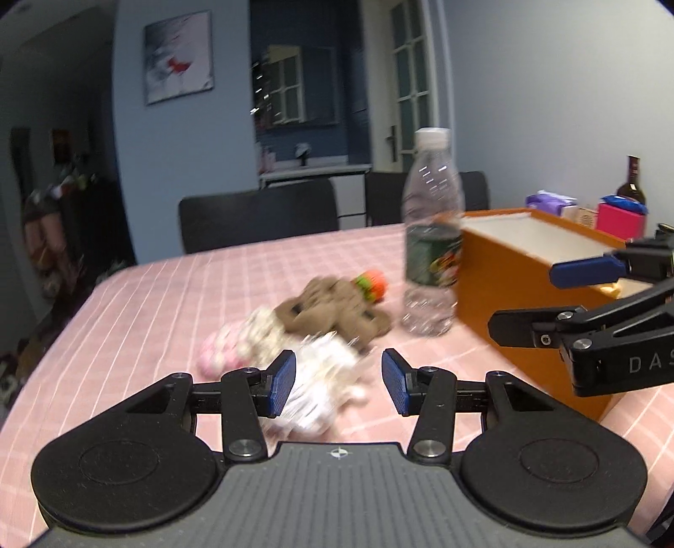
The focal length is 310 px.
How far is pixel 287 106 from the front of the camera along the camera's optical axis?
2.185 meters

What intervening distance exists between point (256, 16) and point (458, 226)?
2657mm

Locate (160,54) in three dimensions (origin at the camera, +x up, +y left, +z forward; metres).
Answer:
(1.396, 1.081, 1.315)

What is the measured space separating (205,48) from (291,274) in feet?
5.940

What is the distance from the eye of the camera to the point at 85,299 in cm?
211.0

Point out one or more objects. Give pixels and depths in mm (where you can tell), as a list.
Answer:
- dark bottle (631,181)
- pink checked tablecloth (177,287): 503 mm
- orange box (506,295): 264 mm
- white crumpled cloth (324,380): 221 mm
- purple pack (548,200): 734 mm
- pink box (621,219)

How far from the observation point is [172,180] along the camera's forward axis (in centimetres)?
168.5

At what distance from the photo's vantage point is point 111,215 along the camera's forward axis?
2.695 m

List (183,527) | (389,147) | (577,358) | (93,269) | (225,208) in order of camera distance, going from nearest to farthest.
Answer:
(183,527) < (577,358) < (225,208) < (389,147) < (93,269)

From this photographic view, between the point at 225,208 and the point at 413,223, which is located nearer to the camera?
the point at 413,223

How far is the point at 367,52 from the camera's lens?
5.570ft

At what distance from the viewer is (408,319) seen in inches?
12.96

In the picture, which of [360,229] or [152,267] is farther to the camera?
[360,229]

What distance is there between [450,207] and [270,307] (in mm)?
264

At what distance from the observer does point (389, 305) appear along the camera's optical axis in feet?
1.312

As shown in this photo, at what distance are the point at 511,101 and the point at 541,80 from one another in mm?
166

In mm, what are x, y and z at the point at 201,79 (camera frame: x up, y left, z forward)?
(1219, 821, 1480)

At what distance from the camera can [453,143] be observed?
4.072 feet
